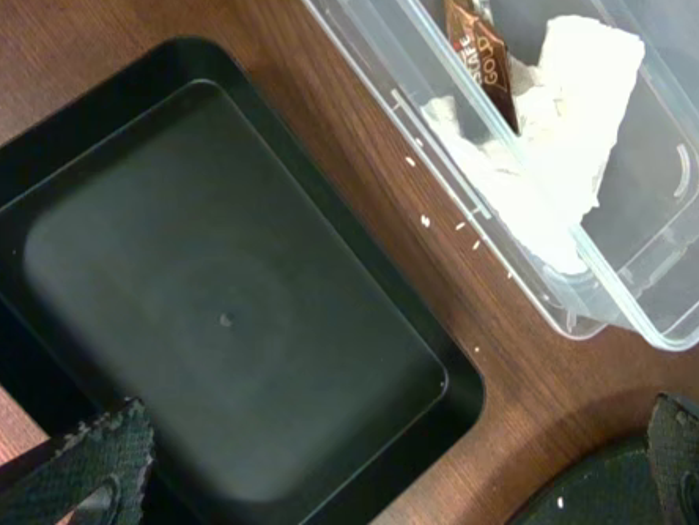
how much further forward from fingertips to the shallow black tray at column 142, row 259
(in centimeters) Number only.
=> 19.2
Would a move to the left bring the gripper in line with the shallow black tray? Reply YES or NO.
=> YES
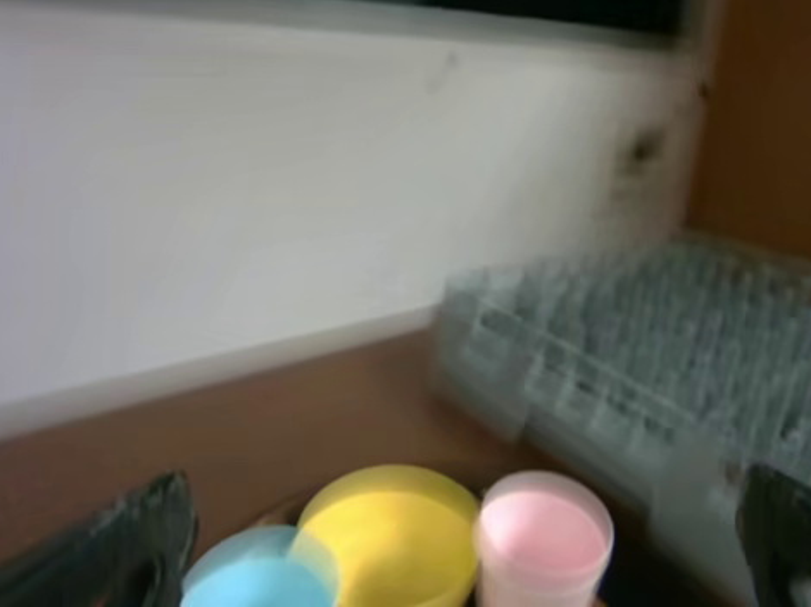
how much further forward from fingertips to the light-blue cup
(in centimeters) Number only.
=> 13.5
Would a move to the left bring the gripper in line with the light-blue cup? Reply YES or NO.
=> YES
